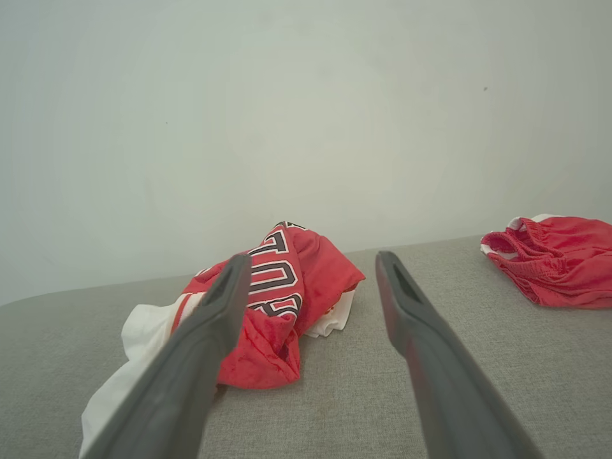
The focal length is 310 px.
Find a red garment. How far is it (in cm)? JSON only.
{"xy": [577, 265], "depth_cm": 28.0}
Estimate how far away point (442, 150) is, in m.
0.571
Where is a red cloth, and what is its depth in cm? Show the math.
Location: (303, 273)
Opposite edges: (227, 384), (324, 237)
Apparent size = sqrt((324 - 227)**2 + (384 - 237)**2) = 176 px
True size ~ 15.7 cm
Depth = focal length * true size / apparent size = 310 * 15.7 / 176 = 27.7 cm
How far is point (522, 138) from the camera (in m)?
0.552
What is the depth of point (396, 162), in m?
0.584
